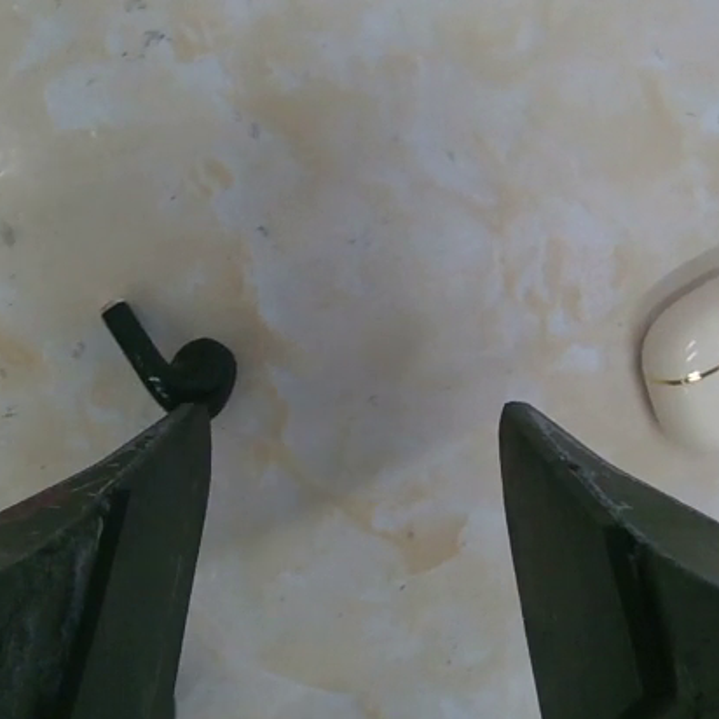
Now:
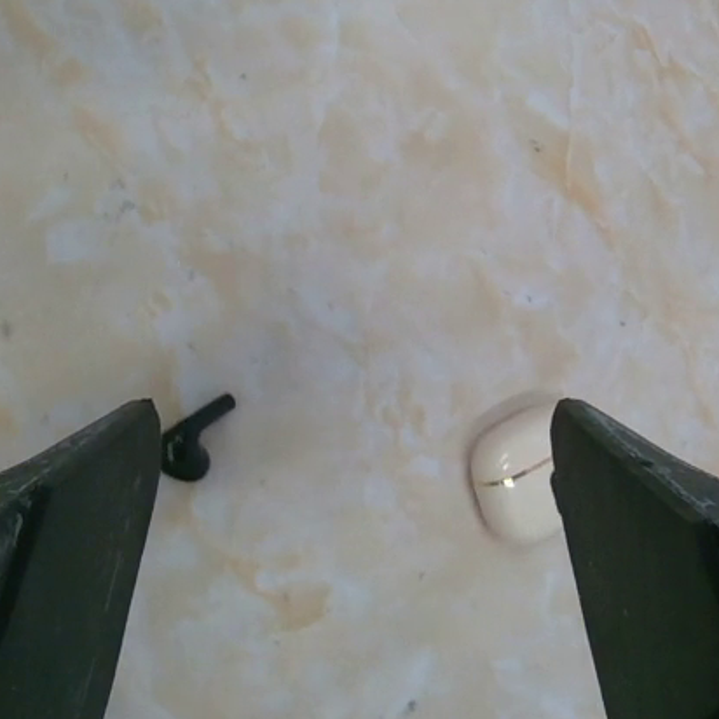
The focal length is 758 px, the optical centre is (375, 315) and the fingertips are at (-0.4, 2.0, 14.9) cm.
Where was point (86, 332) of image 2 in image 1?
[118, 226]
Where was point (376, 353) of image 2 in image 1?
[514, 216]
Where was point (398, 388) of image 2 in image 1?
[545, 260]
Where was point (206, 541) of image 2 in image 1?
[308, 480]
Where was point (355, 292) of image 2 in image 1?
[483, 132]
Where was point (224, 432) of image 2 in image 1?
[318, 340]
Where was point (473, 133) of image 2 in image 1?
out of view
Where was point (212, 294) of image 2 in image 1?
[286, 153]
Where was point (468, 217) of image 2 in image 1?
[640, 6]
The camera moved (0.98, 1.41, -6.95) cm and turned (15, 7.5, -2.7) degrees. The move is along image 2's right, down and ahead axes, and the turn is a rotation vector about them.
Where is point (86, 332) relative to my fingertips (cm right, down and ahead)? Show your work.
Match in image 1: (118, 226)
Lens distortion: small
Without the rotation = (118, 226) rotated by (-15, -7.5, 2.7) degrees = (1, 411)
Disparity in x = 1 - 86 = -85 px
Pixels from centre = 1 - 375 = -374 px
Depth = (focal length × move right - pixels from centre × move ahead) / disparity = (758 × 0.98 - (-374) × (-6.95)) / (-85) = (742.84 - 2599.3) / (-85) = -1856.46 / (-85) = 21.8 cm
Right of the camera = (x - centre x) × depth / focal length = (86 - 375) × 21.8 / 758 = -8.3 cm
Down from the camera = (y - centre y) × depth / focal length = (332 - 315) × 21.8 / 758 = 0.5 cm
From the fingertips = (right, down, depth) - fingertips = (-8.3, 0.5, 21.8) - (-0.4, 2.0, 14.9) = (-7.9, -1.5, 6.9) cm
Between the fingers? no
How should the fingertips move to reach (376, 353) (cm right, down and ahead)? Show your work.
Match in image 1: (514, 216)
Lens distortion: small
Without the rotation = (514, 216) rotated by (-15, -7.5, 2.7) degrees = (413, 420)
Disparity in y = 420 - 353 = 67 px
Pixels from centre = 420 - 315 = 105 px
Depth = (focal length × move down - pixels from centre × move ahead) / disparity = (758 × 1.41 - 105 × (-6.95)) / 67 = (1068.78 - (-729.75)) / 67 = 1798.53 / 67 = 26.8 cm
Right of the camera = (x - centre x) × depth / focal length = (376 - 375) × 26.8 / 758 = 0.0 cm
Down from the camera = (y - centre y) × depth / focal length = (353 - 315) × 26.8 / 758 = 1.3 cm
From the fingertips = (right, down, depth) - fingertips = (0.0, 1.3, 26.8) - (-0.4, 2.0, 14.9) = (0.4, -0.7, 11.9) cm
Between the fingers? no
